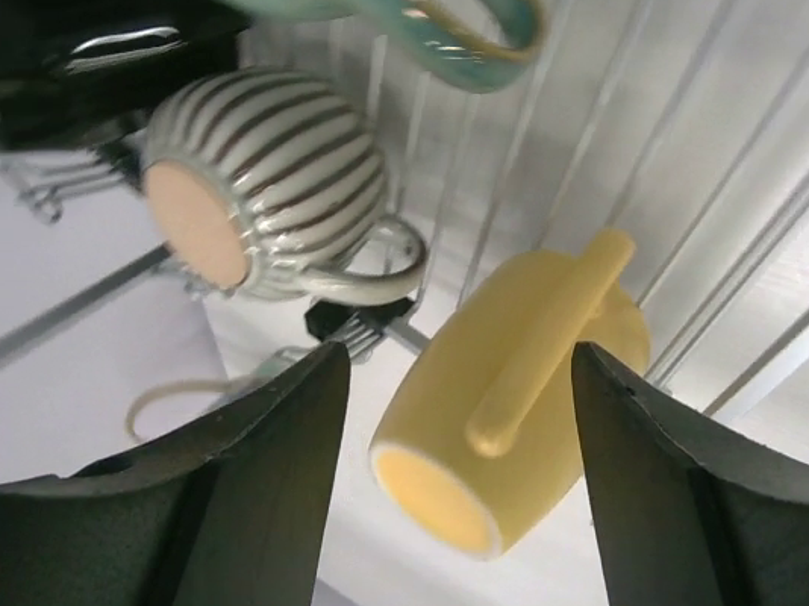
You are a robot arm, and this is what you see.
<question>On the horizontal interval spanning the centers of the yellow mug seen at [476, 453] and the cream mug seen at [264, 167], which end, left or right, is the yellow mug seen at [476, 453] at?</question>
<answer>right</answer>
<question>If the image is cropped to the columns between its left edge and the yellow mug seen at [476, 453]'s center, is the cream mug seen at [264, 167]'s center inside the crop?</question>
<answer>yes</answer>
